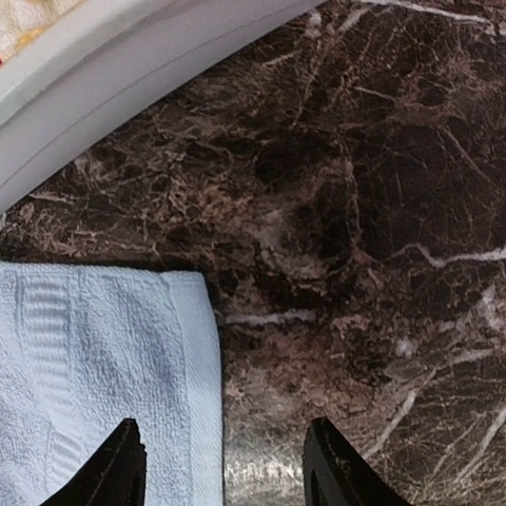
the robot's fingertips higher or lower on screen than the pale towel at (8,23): lower
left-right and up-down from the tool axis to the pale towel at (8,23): left by 5.7 cm, then up by 11.2 cm
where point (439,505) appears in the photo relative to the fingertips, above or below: below
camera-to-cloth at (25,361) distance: 13.9 cm
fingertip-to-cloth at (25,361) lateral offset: left by 8.8 cm
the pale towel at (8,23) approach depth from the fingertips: 2.8 cm
